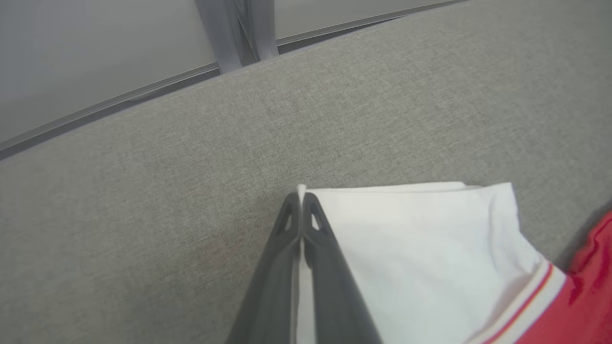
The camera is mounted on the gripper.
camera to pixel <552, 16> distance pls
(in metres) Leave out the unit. 0.213
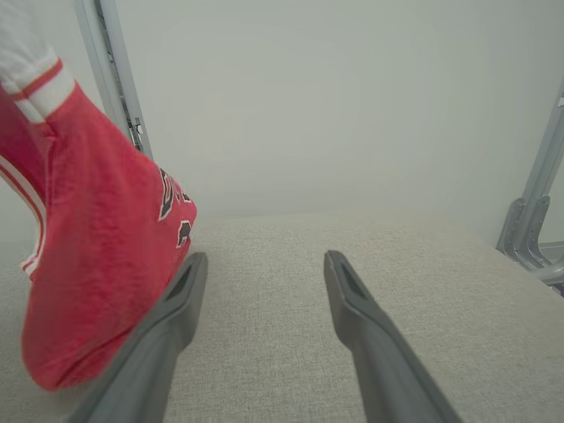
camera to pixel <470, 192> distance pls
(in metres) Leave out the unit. 0.787
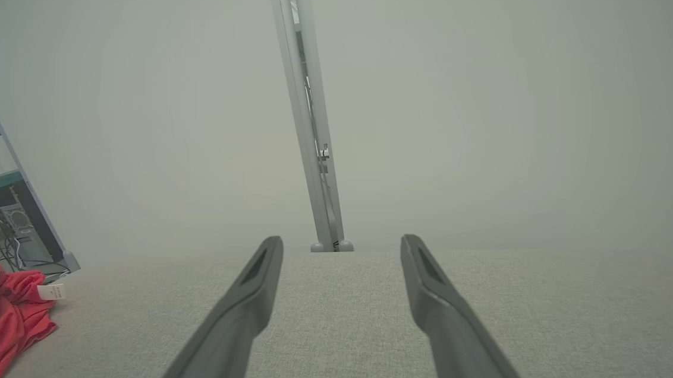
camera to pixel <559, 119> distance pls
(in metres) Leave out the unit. 0.574
